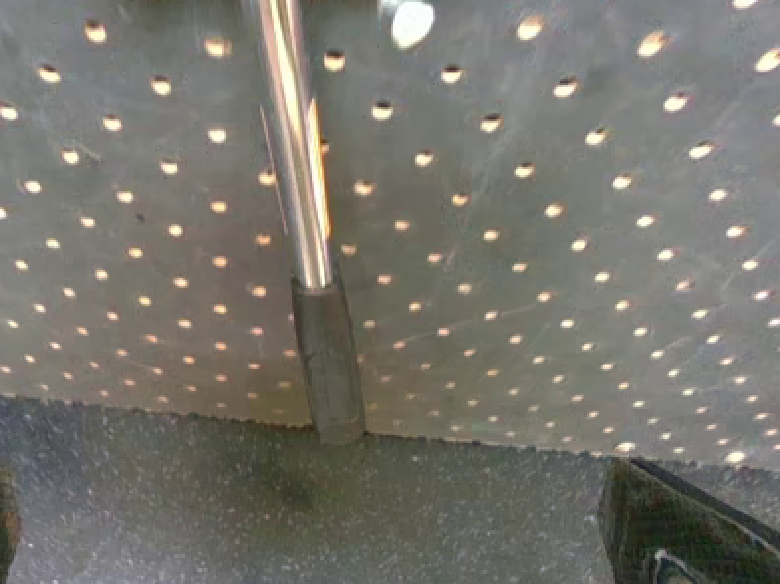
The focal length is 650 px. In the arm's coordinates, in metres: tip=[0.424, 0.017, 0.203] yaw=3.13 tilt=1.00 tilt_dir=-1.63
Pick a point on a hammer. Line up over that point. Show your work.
Hammer: at (284, 147)
Where the gripper would land: (275, 567)
Error right in the image ≈ -0.006 m
Error up in the image ≈ 0.077 m
Image right, in the arm's axes = (cos(yaw), sin(yaw)) = (cos(3.13), sin(3.13)) = (-1.000, 0.012)
Image up, in the arm's axes = (-sin(yaw), cos(yaw)) = (-0.012, -1.000)
Move = error right × image right + error up × image up = -0.006 × (-1.000, 0.012) + 0.077 × (-0.012, -1.000) = (0.005, -0.077) m
New position = tip + move = (0.424, 0.017) + (0.005, -0.077) = (0.429, -0.060) m
Length of the move = √(0.005² + (-0.077)²) = 0.077 m
Lined up to begin with (within 0.02 m)? 0.077 ≥ 0.02, so no
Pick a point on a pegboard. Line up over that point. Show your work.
Pegboard: at (711, 207)
Where the gripper would land: (275, 567)
Error right in the image ≈ 0.106 m
Error up in the image ≈ 0.077 m
Image right, in the arm's axes = (cos(yaw), sin(yaw)) = (cos(3.13), sin(3.13)) = (-1.000, 0.012)
Image up, in the arm's axes = (-sin(yaw), cos(yaw)) = (-0.012, -1.000)
Move = error right × image right + error up × image up = 0.106 × (-1.000, 0.012) + 0.077 × (-0.012, -1.000) = (-0.107, -0.076) m
New position = tip + move = (0.424, 0.017) + (-0.107, -0.076) = (0.317, -0.059) m
Length of the move = √((-0.107)² + (-0.076)²) = 0.131 m
Lined up to begin with (within 0.02 m)? 0.131 ≥ 0.02, so no
